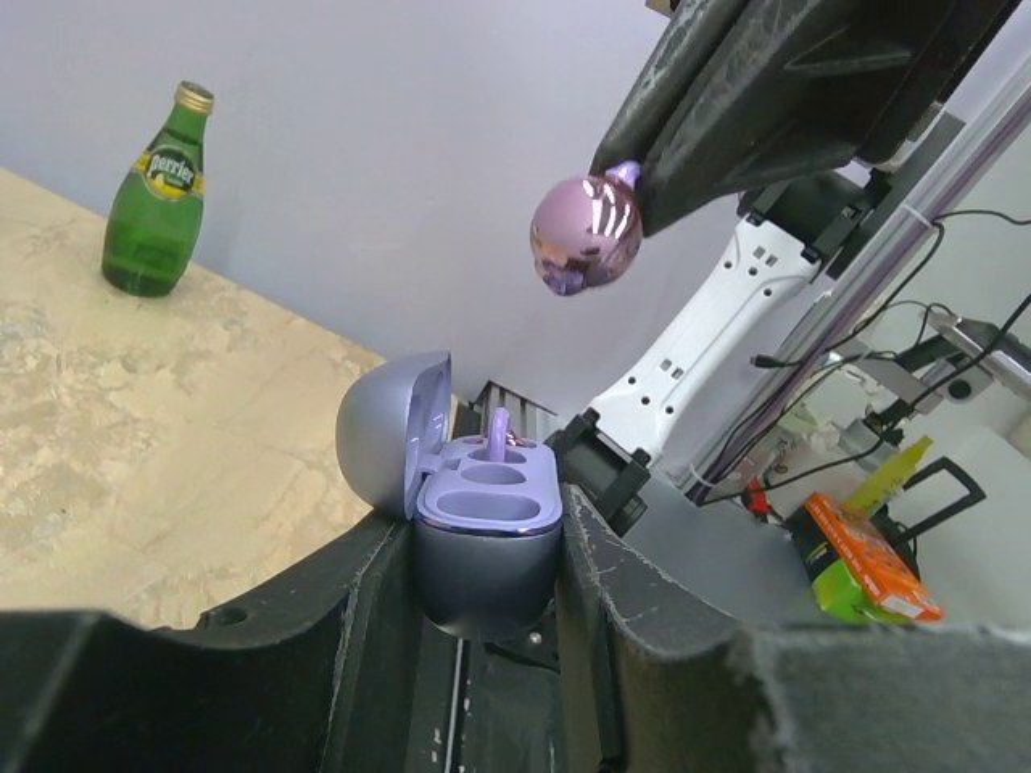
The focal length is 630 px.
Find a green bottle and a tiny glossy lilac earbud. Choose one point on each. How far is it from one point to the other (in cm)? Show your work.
Green bottle: at (152, 232), depth ≈ 53.1 cm
Tiny glossy lilac earbud: at (585, 229), depth ≈ 9.8 cm
Difference across the image ≈ 34.7 cm
Depth difference = 53.1 − 9.8 = 43.3 cm
Straight-line distance = √(difference across the image² + depth difference²) = √(34.7² + 43.3²) = 55.5 cm
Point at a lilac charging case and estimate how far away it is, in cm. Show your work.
Position in the image: (485, 516)
Edges: (387, 363), (539, 616)
Apparent size = √((539 − 387)² + (616 − 363)²) = 295 px
Actual size ≈ 5.4 cm
Depth = focal length × actual size / apparent size = 630 × 5.4 / 295 = 11.5 cm
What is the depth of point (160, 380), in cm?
49.1
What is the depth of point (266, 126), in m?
0.64
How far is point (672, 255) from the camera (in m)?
0.70
